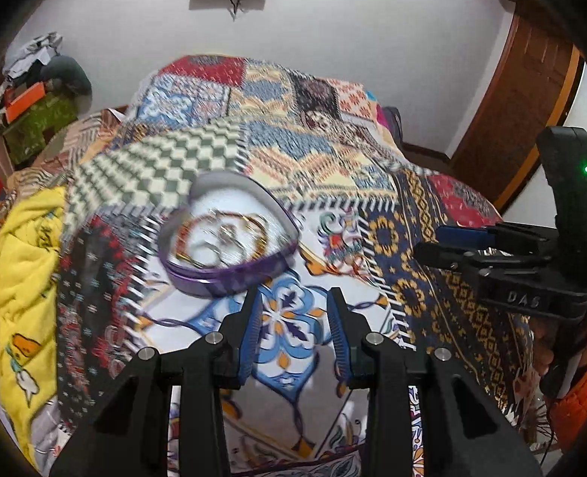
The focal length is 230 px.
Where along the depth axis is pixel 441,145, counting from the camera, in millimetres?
Maybe 1751 mm.

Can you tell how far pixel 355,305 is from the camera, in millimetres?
171 mm, roughly.

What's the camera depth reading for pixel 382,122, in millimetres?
685 mm or so.

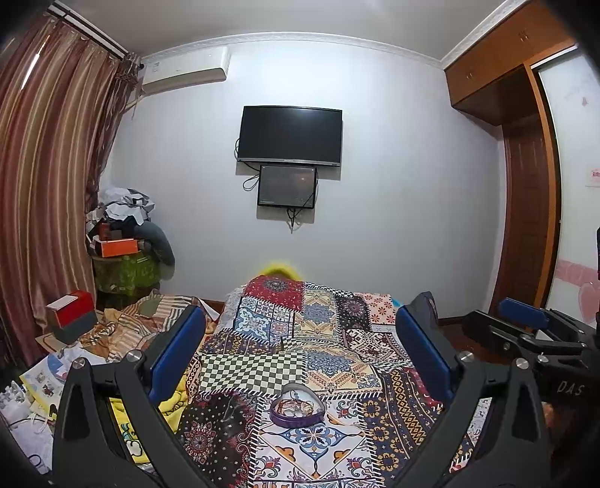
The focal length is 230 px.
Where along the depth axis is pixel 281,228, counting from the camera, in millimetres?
Maybe 1676 mm.

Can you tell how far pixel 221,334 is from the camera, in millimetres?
677 mm, roughly.

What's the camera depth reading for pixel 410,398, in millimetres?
384 mm or so.

